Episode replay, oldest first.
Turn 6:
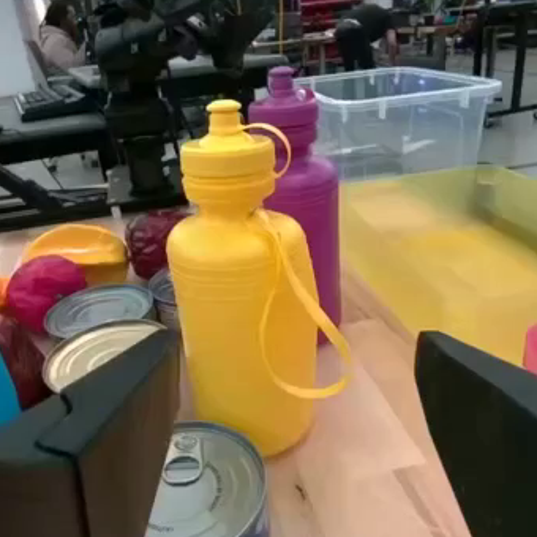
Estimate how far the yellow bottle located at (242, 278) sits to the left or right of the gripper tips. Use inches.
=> 0.6 inches to the left
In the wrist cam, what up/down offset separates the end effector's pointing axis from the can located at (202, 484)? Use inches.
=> 5.0 inches down
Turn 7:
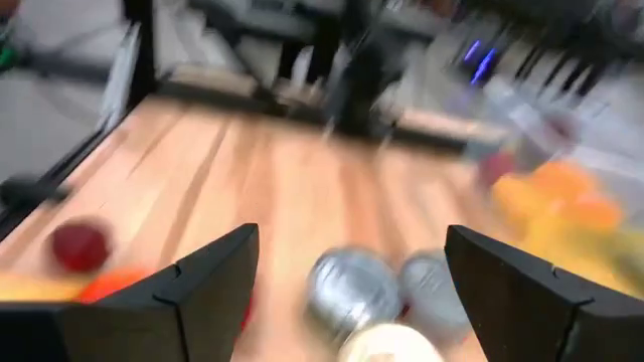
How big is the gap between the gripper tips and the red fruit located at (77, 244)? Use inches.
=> 10.0 inches
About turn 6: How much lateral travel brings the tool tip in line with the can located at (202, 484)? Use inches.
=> 1.3 inches to the left
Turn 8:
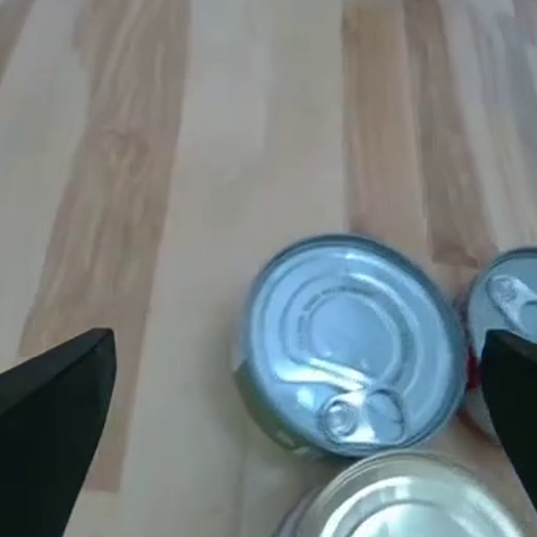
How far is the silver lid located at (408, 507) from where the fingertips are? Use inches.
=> 3.3 inches
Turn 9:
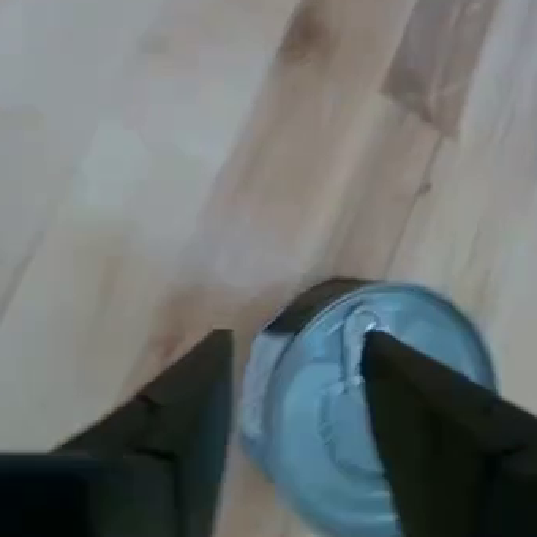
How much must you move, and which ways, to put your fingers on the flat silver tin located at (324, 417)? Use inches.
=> 0.5 inches to the right / 1.6 inches down / 1.3 inches forward
